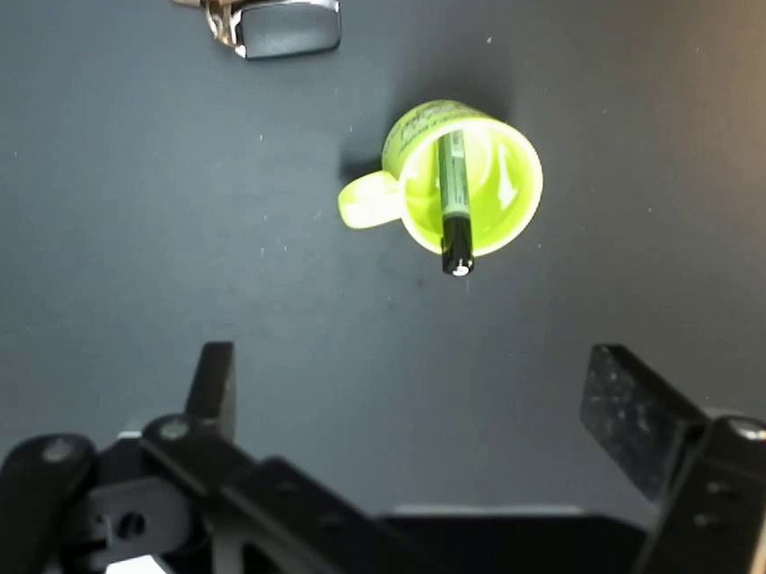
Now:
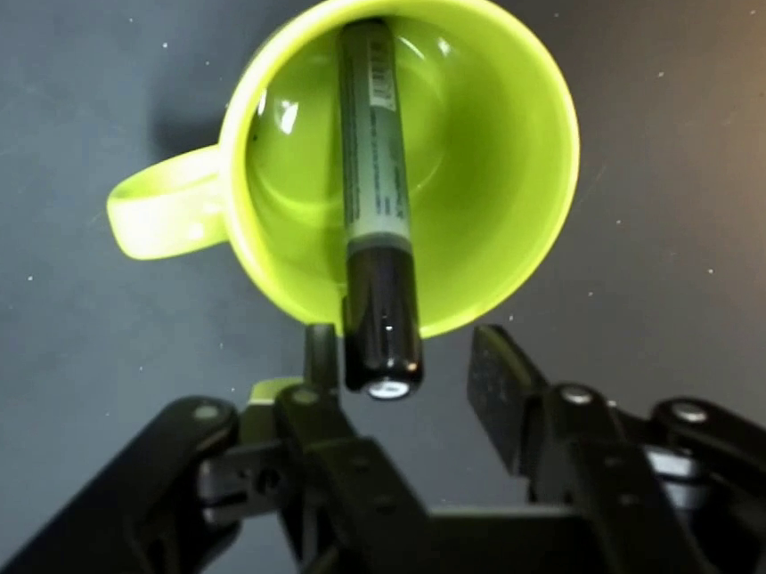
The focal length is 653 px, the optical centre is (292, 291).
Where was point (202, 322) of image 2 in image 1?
[369, 263]
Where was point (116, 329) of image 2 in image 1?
[324, 271]
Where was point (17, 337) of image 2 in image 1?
[275, 280]
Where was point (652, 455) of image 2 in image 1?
on the gripper
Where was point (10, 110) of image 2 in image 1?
[273, 167]
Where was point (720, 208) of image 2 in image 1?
[646, 173]
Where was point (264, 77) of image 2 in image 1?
[414, 155]
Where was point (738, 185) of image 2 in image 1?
[654, 160]
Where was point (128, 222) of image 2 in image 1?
[357, 215]
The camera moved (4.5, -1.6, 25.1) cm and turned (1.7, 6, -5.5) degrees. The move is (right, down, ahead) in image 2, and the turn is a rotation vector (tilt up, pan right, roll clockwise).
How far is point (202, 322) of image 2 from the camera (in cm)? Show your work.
In image 1: (369, 263)
Lens distortion: small
With the camera's turn undone = (369, 263) rotated by (-1.7, -6, 5.5) degrees = (302, 287)
Shift in x = 302 - 202 = 100 px
Pixels from centre = 302 - 292 = 10 px
Depth = (focal length × move right - pixels from centre × move ahead) / shift = (653 × 4.5 - 10 × 25.1) / 100 = (2938.5 - 251) / 100 = 2687.5 / 100 = 26.9 cm
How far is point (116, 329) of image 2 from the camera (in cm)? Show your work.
In image 1: (324, 271)
Lens distortion: small
With the camera's turn undone = (324, 271) rotated by (-1.7, -6, 5.5) degrees = (256, 290)
Shift in x = 256 - 116 = 140 px
Pixels from centre = 256 - 292 = -36 px
Depth = (focal length × move right - pixels from centre × move ahead) / shift = (653 × 4.5 - (-36) × 25.1) / 140 = (2938.5 - (-903.6)) / 140 = 3842.1 / 140 = 27.4 cm
